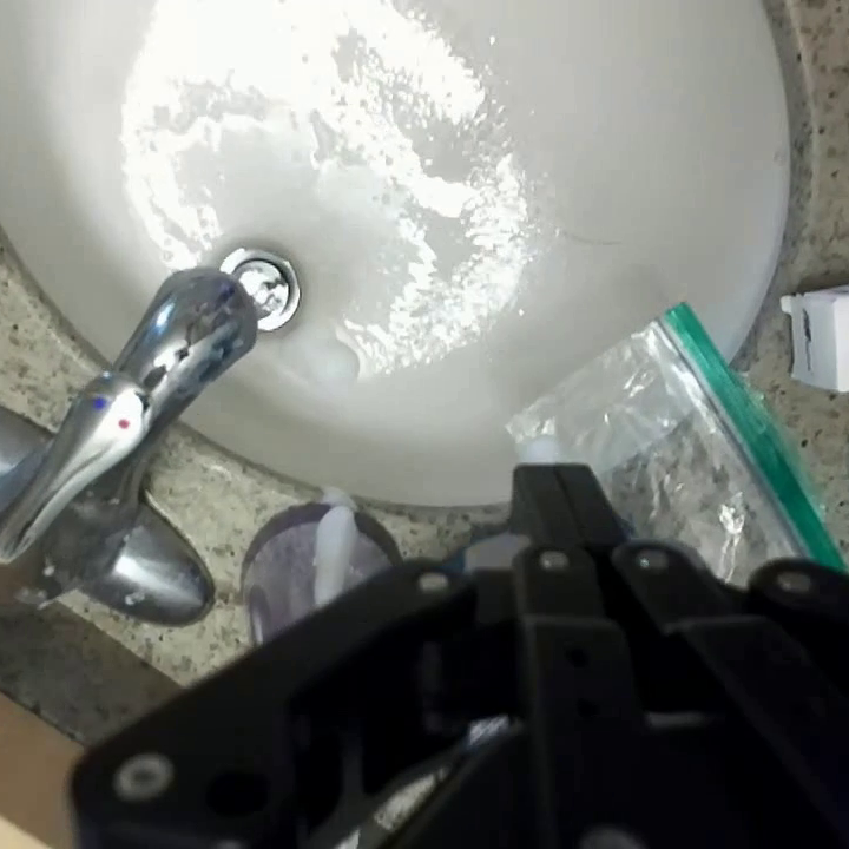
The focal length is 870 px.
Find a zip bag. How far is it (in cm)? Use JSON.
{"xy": [680, 448], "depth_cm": 42.5}
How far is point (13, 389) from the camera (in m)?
0.400
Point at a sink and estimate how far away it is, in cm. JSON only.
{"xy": [645, 237], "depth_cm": 40.7}
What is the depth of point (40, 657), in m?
0.378
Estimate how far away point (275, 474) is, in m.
0.425
